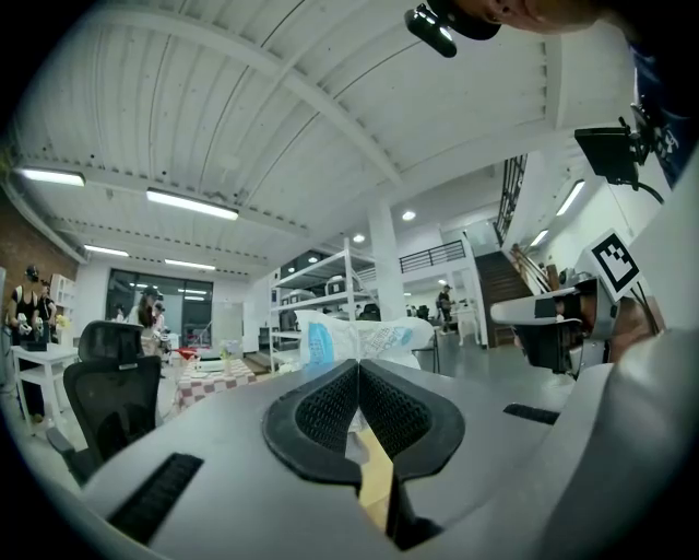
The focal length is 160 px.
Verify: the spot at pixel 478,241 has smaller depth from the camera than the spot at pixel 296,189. No.
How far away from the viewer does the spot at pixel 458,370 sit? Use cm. 191 centimetres.
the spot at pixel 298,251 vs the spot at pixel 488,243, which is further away The spot at pixel 488,243.
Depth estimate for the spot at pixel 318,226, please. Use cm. 289 centimetres.
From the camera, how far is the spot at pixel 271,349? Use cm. 255 centimetres.
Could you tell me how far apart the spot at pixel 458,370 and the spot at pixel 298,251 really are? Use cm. 351 centimetres.
